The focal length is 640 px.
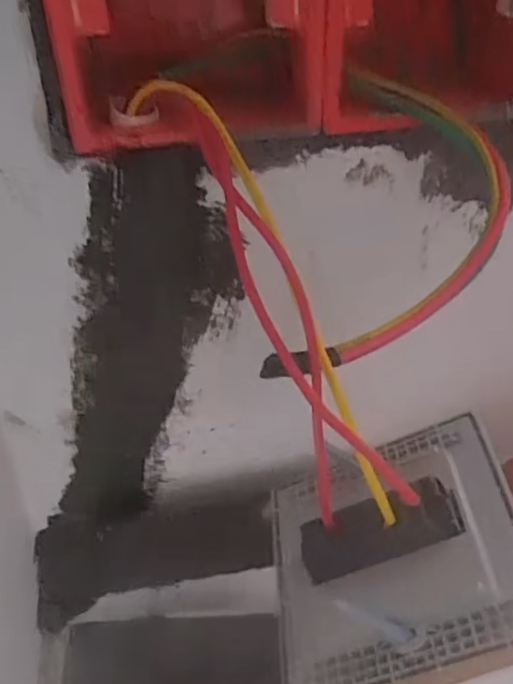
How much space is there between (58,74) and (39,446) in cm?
16.5

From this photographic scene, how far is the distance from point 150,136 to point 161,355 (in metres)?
0.097

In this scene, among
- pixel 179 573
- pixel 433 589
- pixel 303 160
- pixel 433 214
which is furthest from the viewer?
pixel 179 573

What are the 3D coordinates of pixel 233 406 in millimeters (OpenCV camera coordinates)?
(-11, 31, 308)

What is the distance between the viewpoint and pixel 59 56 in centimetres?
20.6

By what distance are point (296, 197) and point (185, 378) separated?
98 mm

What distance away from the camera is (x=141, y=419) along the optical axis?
0.993 feet

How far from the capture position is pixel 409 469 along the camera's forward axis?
0.217 metres

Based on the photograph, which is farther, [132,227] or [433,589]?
[132,227]

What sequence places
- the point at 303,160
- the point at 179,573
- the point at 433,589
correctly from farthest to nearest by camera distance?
the point at 179,573, the point at 303,160, the point at 433,589

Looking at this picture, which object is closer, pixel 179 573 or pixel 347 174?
pixel 347 174

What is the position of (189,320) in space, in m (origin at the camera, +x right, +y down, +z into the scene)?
(-0.028, -0.009, 0.274)

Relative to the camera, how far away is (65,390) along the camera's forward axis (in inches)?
11.10

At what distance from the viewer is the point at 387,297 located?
281 millimetres

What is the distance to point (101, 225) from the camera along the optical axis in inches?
9.47

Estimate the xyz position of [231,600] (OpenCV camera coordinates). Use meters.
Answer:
(-0.016, 0.171, 0.421)

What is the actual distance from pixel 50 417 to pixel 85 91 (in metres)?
0.143

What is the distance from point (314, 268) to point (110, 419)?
0.117 meters

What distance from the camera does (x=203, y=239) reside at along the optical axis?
9.87 inches

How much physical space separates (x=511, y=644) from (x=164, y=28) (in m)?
0.243

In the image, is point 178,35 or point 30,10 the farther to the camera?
point 178,35

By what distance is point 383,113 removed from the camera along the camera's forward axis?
23.4 centimetres

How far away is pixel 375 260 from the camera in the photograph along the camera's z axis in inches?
10.72
